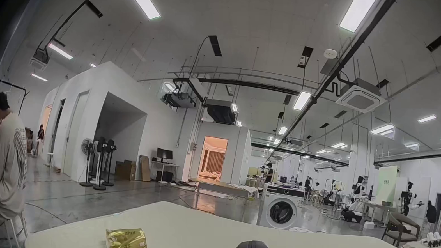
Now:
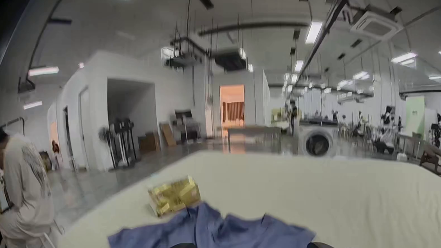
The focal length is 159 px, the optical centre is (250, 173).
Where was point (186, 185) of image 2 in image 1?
[137, 237]
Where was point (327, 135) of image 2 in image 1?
[292, 204]
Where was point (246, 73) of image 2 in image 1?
[233, 128]
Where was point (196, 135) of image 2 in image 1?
[172, 177]
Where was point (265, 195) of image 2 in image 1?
out of view
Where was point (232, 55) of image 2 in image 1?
[224, 108]
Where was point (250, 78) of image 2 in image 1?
[235, 134]
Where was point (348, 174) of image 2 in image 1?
out of view
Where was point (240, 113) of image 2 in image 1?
[219, 164]
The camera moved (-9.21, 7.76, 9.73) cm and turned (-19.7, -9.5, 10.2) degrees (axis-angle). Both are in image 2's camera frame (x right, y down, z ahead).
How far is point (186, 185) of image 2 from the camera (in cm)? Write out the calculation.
Match in image 1: (137, 237)
Lens distortion: too large to triangulate
Depth ≈ 48.1 cm
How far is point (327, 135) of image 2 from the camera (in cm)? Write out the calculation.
Match in image 1: (292, 204)
Lens distortion: too large to triangulate
Depth ≈ 206.1 cm
